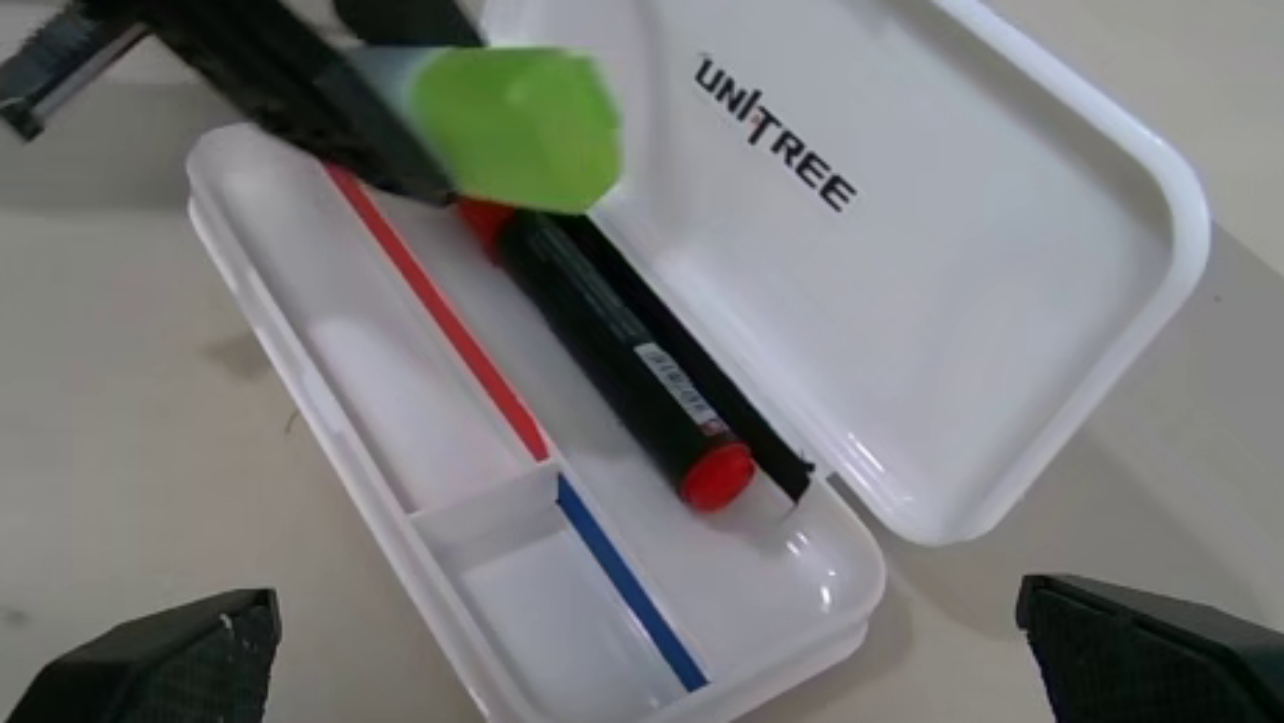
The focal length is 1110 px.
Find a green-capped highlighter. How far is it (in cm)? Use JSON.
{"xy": [514, 118], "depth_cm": 18.4}
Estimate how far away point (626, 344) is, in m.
0.25
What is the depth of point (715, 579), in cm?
22.9
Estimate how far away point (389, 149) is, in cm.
20.4
